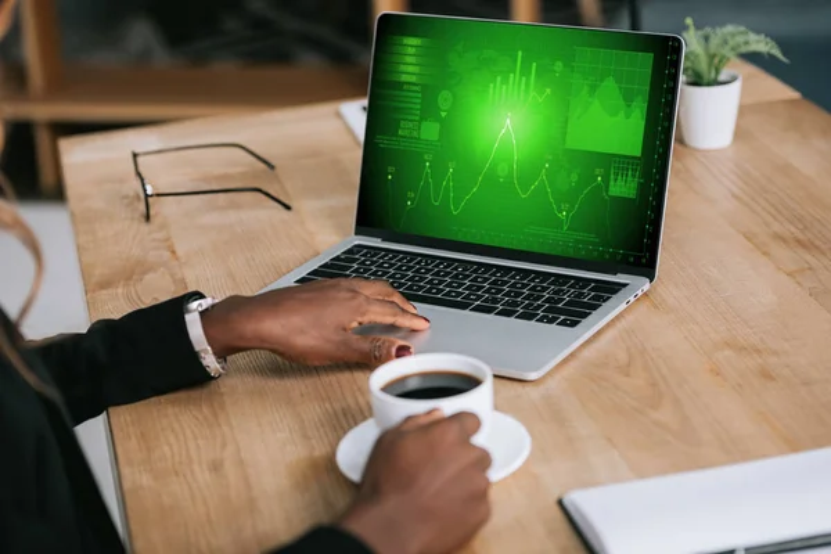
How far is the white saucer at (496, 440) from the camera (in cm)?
102.2
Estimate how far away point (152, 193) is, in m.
1.68
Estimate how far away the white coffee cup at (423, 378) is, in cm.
99.7
